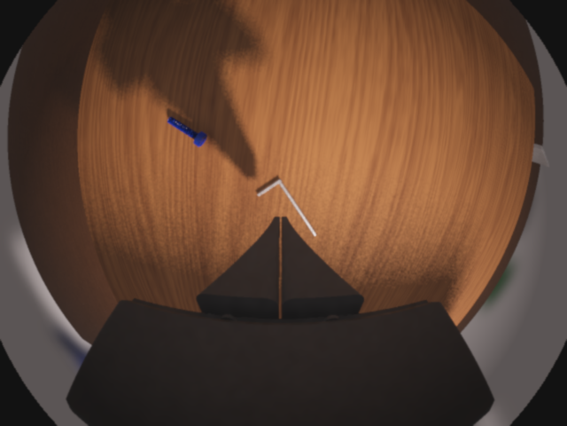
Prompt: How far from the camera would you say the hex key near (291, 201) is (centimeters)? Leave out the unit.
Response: 15.7

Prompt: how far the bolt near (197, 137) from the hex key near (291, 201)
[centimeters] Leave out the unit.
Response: 9.0

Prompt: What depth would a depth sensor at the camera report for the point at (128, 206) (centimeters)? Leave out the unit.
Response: 15.3

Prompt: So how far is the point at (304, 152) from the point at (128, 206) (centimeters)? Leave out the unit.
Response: 17.9

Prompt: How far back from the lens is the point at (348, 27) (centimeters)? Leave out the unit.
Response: 10.3

